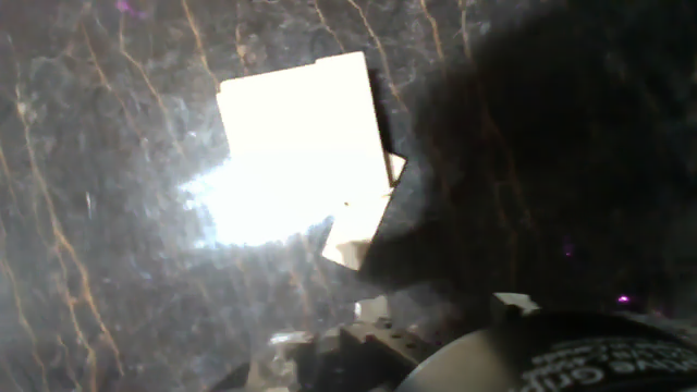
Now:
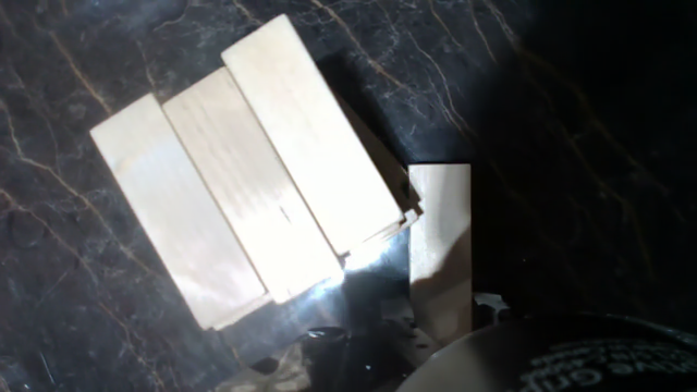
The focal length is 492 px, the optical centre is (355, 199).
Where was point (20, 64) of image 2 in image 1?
out of view
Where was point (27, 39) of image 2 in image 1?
out of view
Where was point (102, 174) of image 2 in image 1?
[180, 86]
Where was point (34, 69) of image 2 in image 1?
out of view
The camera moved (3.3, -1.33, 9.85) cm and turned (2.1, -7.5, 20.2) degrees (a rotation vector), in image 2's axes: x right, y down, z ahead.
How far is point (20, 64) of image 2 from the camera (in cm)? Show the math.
Same point in image 1: out of view, so can't triangulate
Depth by eye: about 24.1 cm
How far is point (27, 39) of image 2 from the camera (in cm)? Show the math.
Same point in image 1: out of view, so can't triangulate
Depth by eye: about 24.0 cm
